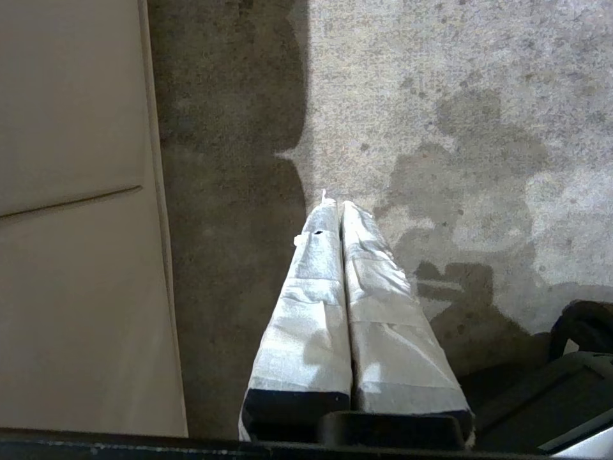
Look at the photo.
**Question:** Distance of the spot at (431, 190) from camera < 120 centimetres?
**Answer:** Yes.

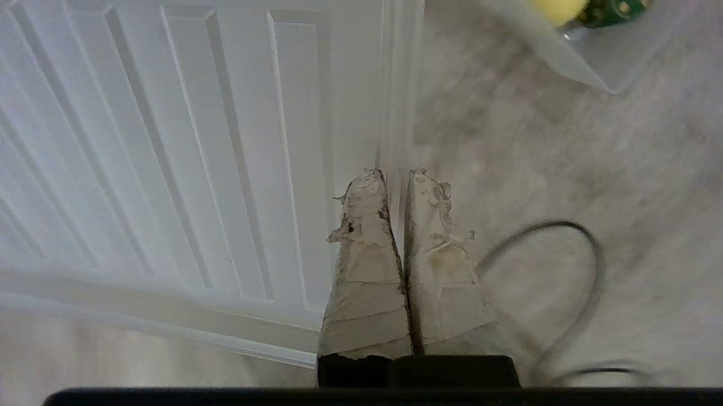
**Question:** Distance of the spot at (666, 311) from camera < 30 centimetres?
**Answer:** No.

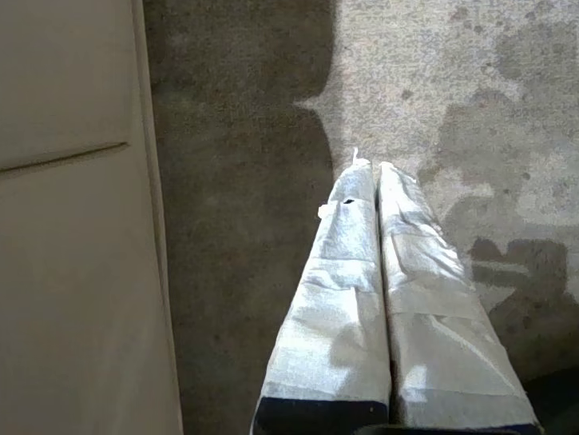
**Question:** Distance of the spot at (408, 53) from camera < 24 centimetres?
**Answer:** No.

